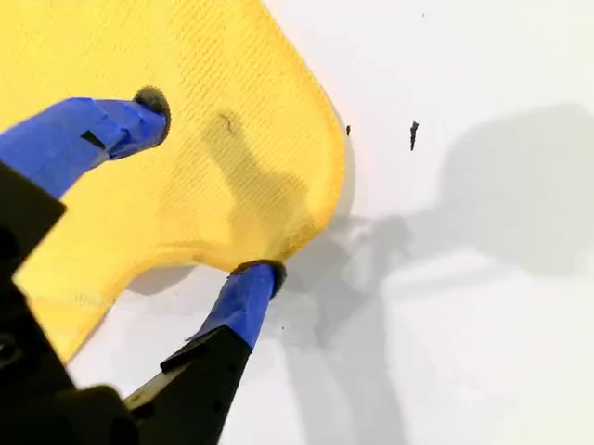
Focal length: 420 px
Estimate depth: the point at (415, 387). Approximately 17.3 centimetres
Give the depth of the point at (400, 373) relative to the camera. Approximately 17.4 centimetres
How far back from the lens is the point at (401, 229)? Approximately 15.9 centimetres
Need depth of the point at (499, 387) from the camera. Approximately 16.1 centimetres
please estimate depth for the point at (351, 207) Approximately 16.5 centimetres
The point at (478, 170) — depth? Approximately 14.5 centimetres
